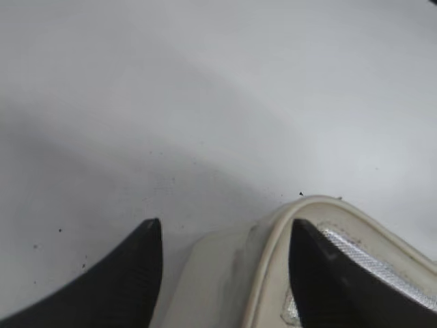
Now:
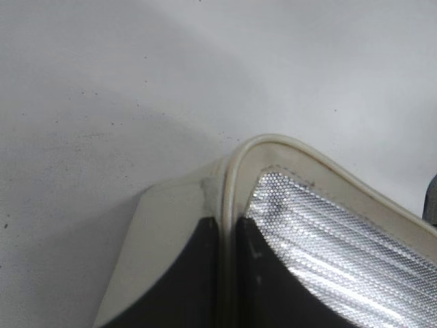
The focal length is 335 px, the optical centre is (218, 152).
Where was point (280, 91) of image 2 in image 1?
[322, 151]
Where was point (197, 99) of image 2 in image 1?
[246, 158]
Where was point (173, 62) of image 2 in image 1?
[225, 126]
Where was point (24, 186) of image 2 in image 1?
[100, 231]
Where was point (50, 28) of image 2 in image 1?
[128, 100]
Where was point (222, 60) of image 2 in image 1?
[268, 123]
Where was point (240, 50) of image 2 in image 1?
[285, 114]
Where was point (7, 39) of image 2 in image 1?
[96, 110]
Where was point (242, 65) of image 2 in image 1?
[286, 128]
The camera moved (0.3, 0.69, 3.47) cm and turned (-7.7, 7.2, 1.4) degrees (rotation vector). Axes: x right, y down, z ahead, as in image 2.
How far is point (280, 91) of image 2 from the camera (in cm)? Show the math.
Same point in image 1: (322, 151)
Lens distortion: small
With the camera's turn undone = (322, 151) rotated by (7.7, -7.2, -1.4) degrees = (277, 104)
Disparity in y = 104 - 91 = 13 px
Pixels from centre = 104 - 152 = -48 px
Depth = (focal length * move down - pixels from centre * move ahead) / disparity = (335 * 0.69 - (-48) * 3.47) / 13 = (231.15 - (-166.56)) / 13 = 397.71 / 13 = 30.6 cm
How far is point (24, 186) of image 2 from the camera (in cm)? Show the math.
Same point in image 1: (100, 231)
Lens distortion: small
With the camera's turn undone = (100, 231) rotated by (7.7, -7.2, -1.4) degrees = (55, 191)
Disparity in x = 55 - 24 = 31 px
Pixels from centre = 55 - 218 = -163 px
Depth = (focal length * move right - pixels from centre * move ahead) / disparity = (335 * 0.3 - (-163) * 3.47) / 31 = (100.5 - (-565.61)) / 31 = 666.11 / 31 = 21.5 cm
